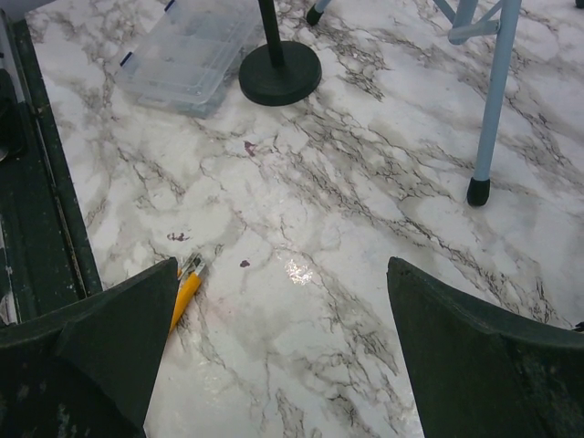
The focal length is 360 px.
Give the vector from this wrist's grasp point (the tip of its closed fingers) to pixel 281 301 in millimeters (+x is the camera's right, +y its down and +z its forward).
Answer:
(-7, 56, 187)

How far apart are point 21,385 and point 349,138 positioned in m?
0.390

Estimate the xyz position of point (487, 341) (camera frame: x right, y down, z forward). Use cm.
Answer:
(3.9, 2.4, 7.1)

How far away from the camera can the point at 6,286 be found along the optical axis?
1.238 feet

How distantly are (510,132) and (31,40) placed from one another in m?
0.741

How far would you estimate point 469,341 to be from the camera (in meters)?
0.078

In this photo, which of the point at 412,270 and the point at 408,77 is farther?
the point at 408,77

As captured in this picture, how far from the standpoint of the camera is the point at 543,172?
36.5 centimetres

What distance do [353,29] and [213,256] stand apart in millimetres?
377

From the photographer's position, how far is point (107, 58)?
1.787ft

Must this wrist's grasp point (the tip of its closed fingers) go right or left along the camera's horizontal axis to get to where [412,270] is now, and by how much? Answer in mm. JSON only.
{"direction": "right", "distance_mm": 47}

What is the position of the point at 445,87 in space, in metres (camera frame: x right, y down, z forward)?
(0.185, -0.165, 0.435)

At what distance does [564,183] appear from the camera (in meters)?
0.356

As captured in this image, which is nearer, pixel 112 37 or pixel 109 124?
pixel 109 124

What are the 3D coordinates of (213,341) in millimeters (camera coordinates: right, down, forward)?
(-75, 110, 327)

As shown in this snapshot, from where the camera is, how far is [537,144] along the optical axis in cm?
38.2

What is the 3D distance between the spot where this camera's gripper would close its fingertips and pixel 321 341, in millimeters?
190

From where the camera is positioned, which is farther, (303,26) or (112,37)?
(112,37)

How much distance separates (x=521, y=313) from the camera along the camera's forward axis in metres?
0.305

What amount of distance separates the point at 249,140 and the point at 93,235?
208mm

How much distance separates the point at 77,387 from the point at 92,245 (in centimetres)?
35.4

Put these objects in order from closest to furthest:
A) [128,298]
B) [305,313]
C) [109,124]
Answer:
[128,298]
[305,313]
[109,124]

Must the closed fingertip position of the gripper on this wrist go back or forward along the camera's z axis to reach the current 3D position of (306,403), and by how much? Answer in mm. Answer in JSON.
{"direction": "forward", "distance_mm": 145}

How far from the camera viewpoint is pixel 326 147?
414 millimetres

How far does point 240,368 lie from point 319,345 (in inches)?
2.86

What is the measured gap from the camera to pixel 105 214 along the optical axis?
40.8 centimetres

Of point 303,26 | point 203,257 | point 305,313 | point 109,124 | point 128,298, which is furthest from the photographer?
point 303,26
